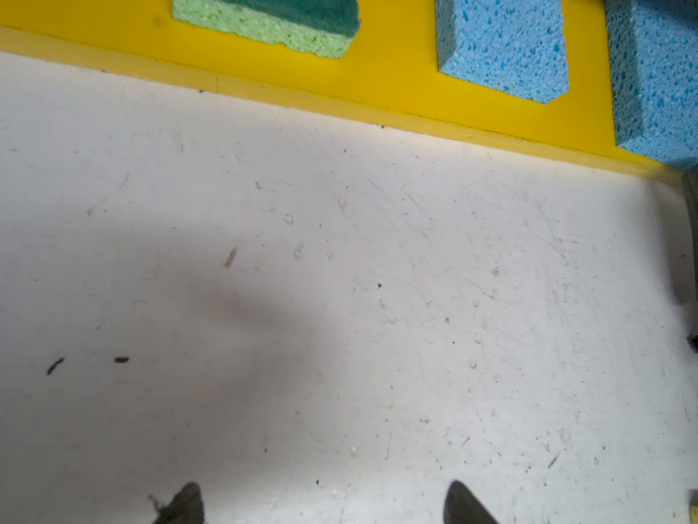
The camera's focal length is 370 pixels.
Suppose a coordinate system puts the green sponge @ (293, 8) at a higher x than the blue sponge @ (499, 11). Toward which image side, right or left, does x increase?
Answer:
left
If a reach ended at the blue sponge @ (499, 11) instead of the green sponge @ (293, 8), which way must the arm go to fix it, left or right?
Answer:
left
